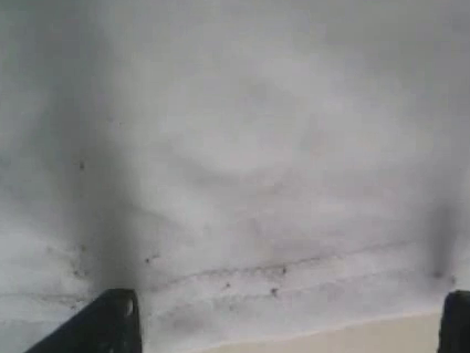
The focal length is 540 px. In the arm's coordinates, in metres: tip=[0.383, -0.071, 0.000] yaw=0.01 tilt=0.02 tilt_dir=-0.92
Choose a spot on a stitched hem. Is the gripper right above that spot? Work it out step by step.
Stitched hem: at (271, 289)
Where the gripper would land: (286, 276)
Error right in the picture ≈ -0.004 m
Error up in the picture ≈ -0.004 m
Picture right, in the arm's axes = (cos(yaw), sin(yaw)) = (cos(0.01), sin(0.01)) = (1.000, 0.010)
Picture up, in the arm's axes = (-sin(yaw), cos(yaw)) = (-0.010, 1.000)
Move = error right × picture right + error up × picture up = -0.004 × (1.000, 0.010) + (-0.004) × (-0.010, 1.000) = (-0.004, -0.004) m
Target = tip + move = (0.383, -0.071) + (-0.004, -0.004) = (0.379, -0.075) m
Length of the move = √((-0.004)² + (-0.004)²) = 0.006 m
Lined up (within 0.02 m)? 0.006 < 0.02, so yes
